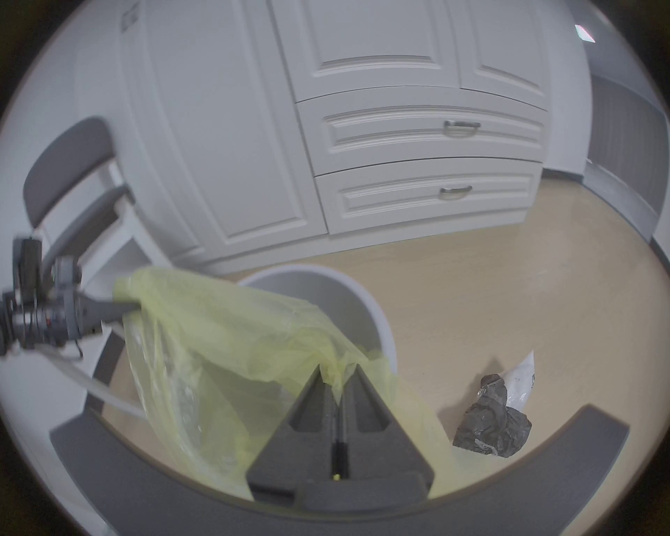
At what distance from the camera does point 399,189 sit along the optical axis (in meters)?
0.455

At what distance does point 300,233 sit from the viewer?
21.62 inches

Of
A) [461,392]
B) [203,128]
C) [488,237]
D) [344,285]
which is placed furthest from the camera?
[488,237]

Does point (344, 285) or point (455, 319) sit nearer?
point (344, 285)

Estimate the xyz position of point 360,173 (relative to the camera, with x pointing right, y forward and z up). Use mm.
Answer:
(66, 428, 241)

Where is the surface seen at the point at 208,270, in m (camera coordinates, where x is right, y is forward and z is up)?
(-0.516, 0.645, -0.008)

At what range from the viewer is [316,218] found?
516mm

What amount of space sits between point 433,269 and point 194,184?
0.728m

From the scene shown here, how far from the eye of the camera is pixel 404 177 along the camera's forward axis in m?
0.433

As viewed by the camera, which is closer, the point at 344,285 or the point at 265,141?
the point at 344,285

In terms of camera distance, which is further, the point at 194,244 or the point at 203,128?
the point at 194,244

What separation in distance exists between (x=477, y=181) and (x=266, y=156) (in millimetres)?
597

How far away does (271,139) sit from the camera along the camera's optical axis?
14.20 inches

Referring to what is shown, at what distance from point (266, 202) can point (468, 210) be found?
2.055ft

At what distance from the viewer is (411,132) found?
0.350 metres

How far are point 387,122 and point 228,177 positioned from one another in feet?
1.387

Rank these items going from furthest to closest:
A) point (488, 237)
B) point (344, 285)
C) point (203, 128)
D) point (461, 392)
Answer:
1. point (488, 237)
2. point (203, 128)
3. point (461, 392)
4. point (344, 285)

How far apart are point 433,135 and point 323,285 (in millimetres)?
454

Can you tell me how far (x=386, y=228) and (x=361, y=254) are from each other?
11.4 cm

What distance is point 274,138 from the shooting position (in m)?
0.359

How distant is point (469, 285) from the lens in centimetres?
40.3

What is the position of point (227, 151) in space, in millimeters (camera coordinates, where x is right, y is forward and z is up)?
(-273, 367, 295)

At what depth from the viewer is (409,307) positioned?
407 mm
